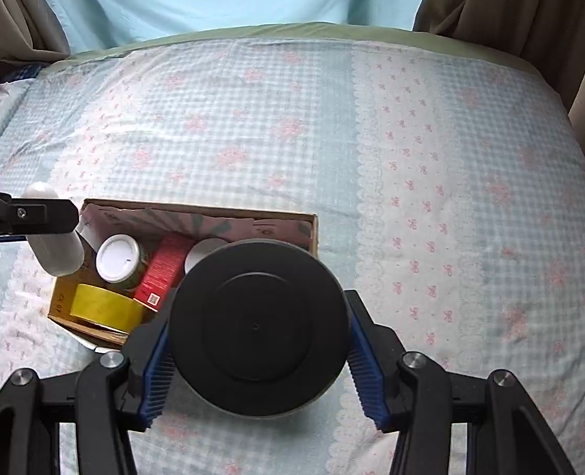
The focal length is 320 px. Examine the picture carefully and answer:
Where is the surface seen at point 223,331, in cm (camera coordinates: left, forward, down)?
(1.7, 7.8, 2.4)

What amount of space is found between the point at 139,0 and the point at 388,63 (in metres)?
0.803

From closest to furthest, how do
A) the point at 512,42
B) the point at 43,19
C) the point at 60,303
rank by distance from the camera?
the point at 60,303
the point at 512,42
the point at 43,19

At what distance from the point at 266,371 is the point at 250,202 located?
389mm

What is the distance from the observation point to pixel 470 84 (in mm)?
513

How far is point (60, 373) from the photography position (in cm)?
35.7

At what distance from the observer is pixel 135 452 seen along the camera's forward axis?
310 millimetres

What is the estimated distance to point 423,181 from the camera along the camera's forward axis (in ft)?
1.452

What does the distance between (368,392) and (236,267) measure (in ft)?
0.159

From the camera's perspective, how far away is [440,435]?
0.166 feet

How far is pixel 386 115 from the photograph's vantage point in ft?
1.630

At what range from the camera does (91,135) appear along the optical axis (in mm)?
547

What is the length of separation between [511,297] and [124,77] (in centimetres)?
86.8

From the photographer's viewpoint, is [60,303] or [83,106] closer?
[60,303]

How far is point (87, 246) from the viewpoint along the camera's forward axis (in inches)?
14.68

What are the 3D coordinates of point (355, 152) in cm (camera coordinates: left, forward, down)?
(-9.7, 47.1, -12.7)

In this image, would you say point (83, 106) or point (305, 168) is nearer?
point (305, 168)
